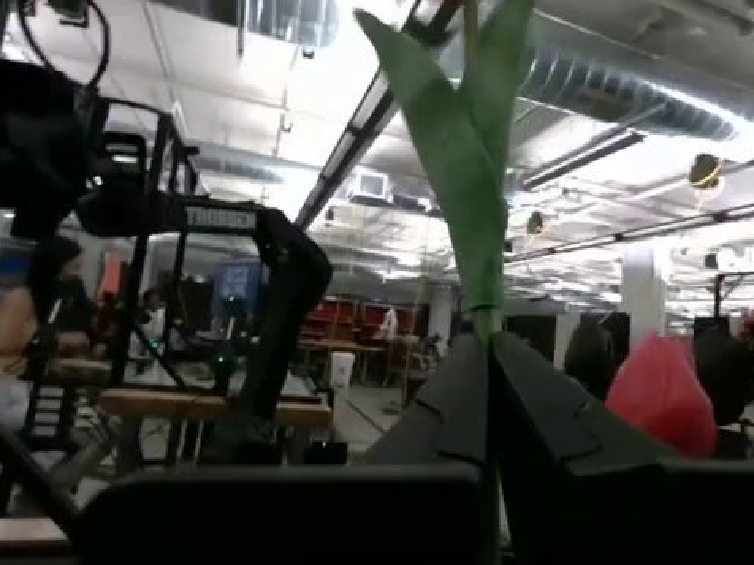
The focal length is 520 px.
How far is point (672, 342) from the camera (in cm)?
16.8
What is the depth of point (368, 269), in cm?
553.9
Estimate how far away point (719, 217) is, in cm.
433.9
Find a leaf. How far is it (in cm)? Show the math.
Pixel: (496, 68)
Edge pixels: (464, 72), (520, 85)
Span in pixels = √((520 − 464)² + (85 − 72)²) = 57 px
Physical span ≈ 1.4 cm
Depth = focal length × physical span ÷ span in pixels = 520 × 1.4 ÷ 57 = 12.8 cm
